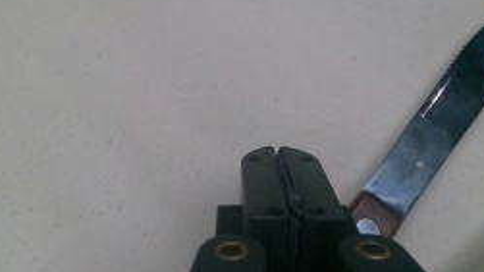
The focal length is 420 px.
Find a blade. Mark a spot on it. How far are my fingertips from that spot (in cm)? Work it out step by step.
Where the fingertips would meet: at (273, 180), depth ≈ 11.2 cm
Blade: at (380, 207), depth ≈ 11.0 cm
Forward = object depth − fingertip depth = 11.0 − 11.2 = -0.2 cm
Right of the fingertips ≈ 2.8 cm
Down from the fingertips ≈ 0.7 cm
Straight-line distance = √(forward² + right² + down²) = √((-0.2)² + 2.8² + 0.7²) = 2.9 cm
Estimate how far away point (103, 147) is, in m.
0.118
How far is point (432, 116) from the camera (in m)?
0.125
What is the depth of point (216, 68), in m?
0.132
